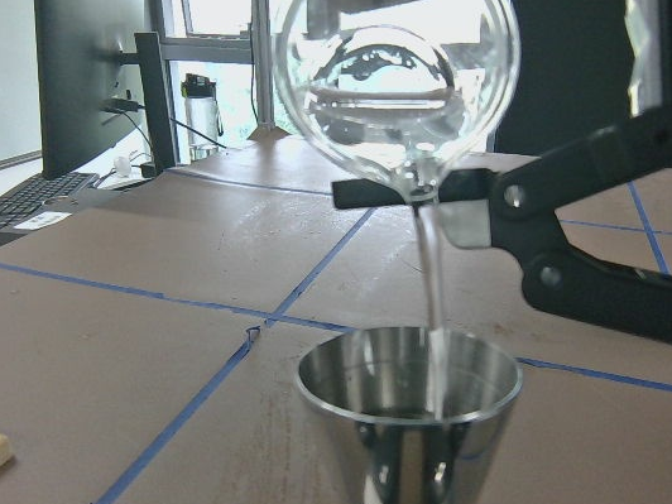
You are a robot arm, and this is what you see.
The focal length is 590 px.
<question>Is the surface at (65, 411) more in the foreground than the steel cone-shaped measuring cup at (408, 451)? Reply YES or NO.</question>
<answer>NO</answer>
<question>What is the distance between the camera and the surface at (332, 173)?</question>
<answer>1.086 meters</answer>
<question>quick check: the surface at (217, 229) or the surface at (492, 503) closer to cam?</question>
<answer>the surface at (492, 503)</answer>
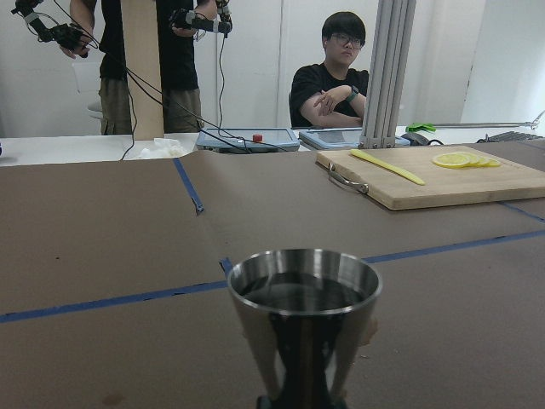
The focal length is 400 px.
<question>Is the surface at (235, 172) more in the foreground than the surface at (466, 355)? Reply YES or NO.</question>
<answer>NO</answer>
<question>What is the distance between the camera and the surface at (118, 354)?</question>
<answer>0.255 meters</answer>
<question>quick check: the surface at (323, 194) or the surface at (426, 154) closer to cam?</question>
<answer>the surface at (323, 194)</answer>
